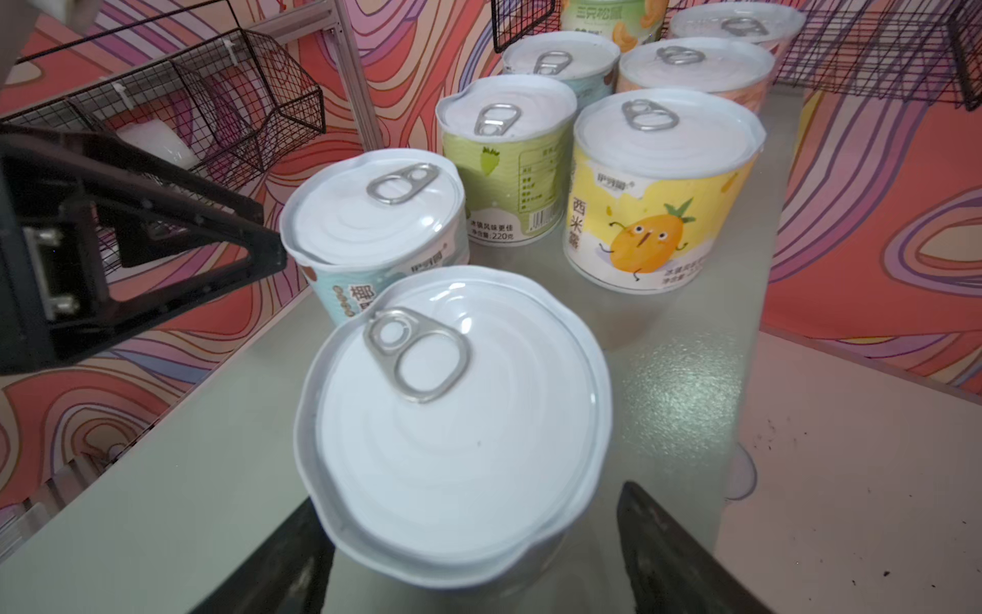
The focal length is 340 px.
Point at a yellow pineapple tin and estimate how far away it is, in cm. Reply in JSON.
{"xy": [666, 150], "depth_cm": 14.3}
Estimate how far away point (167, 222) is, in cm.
12.7
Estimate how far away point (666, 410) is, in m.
0.137
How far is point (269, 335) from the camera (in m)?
0.183
